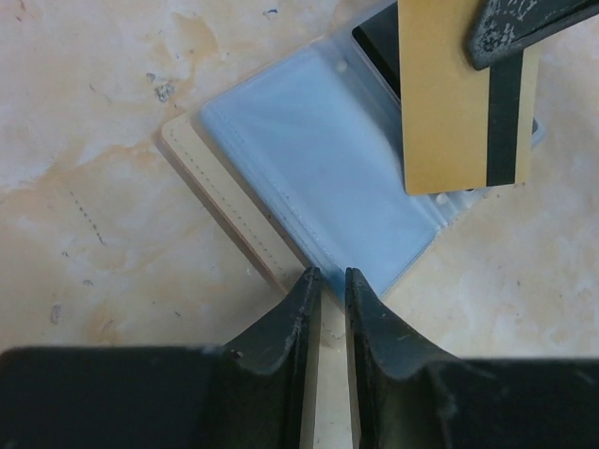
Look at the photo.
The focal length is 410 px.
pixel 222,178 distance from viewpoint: 15 centimeters
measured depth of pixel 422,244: 17 centimeters
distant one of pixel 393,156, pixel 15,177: pixel 393,156
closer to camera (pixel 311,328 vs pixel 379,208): pixel 311,328
